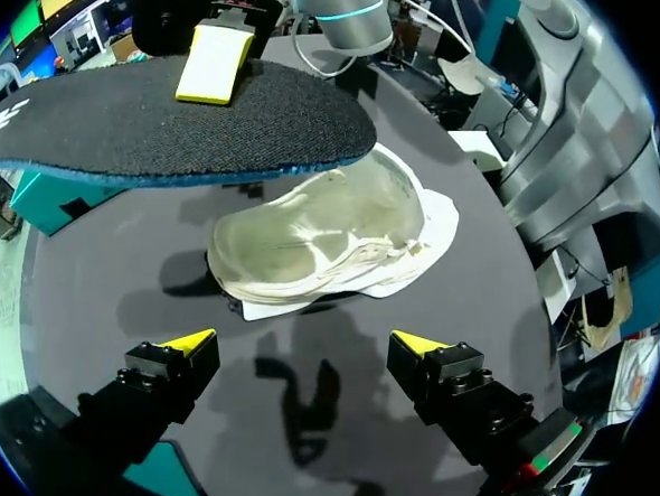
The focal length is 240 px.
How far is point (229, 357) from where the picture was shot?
22.3 centimetres

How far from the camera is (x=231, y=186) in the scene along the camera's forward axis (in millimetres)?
308

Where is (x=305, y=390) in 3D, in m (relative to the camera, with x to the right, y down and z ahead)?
(-0.024, 0.152, 0.220)

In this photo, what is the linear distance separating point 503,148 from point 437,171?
0.829m

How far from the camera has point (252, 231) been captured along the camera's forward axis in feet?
0.630

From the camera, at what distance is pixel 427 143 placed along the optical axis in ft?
1.294

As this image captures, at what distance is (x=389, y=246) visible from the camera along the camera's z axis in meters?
0.190

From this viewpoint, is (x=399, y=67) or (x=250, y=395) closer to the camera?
(x=250, y=395)

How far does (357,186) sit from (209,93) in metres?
0.146

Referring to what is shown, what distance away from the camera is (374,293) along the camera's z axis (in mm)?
261

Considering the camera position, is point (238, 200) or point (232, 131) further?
point (238, 200)

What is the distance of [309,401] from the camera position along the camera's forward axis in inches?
8.49

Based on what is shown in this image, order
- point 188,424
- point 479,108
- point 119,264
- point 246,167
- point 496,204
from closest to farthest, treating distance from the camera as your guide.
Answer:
point 246,167 < point 188,424 < point 119,264 < point 496,204 < point 479,108

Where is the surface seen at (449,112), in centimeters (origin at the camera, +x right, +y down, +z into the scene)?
(86.1, -95.4, 132.5)

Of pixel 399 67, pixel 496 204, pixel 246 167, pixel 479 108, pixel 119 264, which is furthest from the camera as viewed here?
pixel 399 67

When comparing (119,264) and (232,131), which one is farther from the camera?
(119,264)

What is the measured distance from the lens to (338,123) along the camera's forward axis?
9.5 cm

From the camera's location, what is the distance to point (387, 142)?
0.378 meters

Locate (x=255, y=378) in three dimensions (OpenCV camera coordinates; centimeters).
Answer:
(-7.8, 14.1, 21.8)

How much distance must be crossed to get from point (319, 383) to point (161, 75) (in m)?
0.282

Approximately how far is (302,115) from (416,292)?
25.1 centimetres

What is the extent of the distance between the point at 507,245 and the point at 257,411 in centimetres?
44.1

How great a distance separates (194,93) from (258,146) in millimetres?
36
